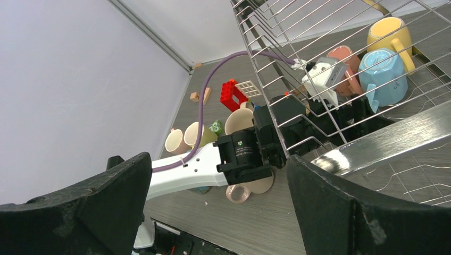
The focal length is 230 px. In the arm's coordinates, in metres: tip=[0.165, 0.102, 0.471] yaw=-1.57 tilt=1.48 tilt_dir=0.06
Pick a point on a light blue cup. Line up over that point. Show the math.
Light blue cup: at (387, 70)
Spot straight below the gripper: (349, 242)
Error right in the image ≈ 0.166 m
Error up in the image ≈ 0.257 m
Image right, in the arm's axes = (cos(yaw), sin(yaw)) = (cos(-1.57), sin(-1.57)) = (0.001, -1.000)
Image up, in the arm's axes = (-sin(yaw), cos(yaw)) = (1.000, 0.001)
Move = error right × image right + error up × image up = 0.166 × (0.001, -1.000) + 0.257 × (1.000, 0.001) = (0.257, -0.166) m
New position = tip + move = (0.165, 0.102) + (0.257, -0.166) = (0.422, -0.064) m
Distance to move = √(0.257² + (-0.166)²) = 0.306 m
Lined up before moving (within 0.02 m)? 0.306 ≥ 0.02, so no
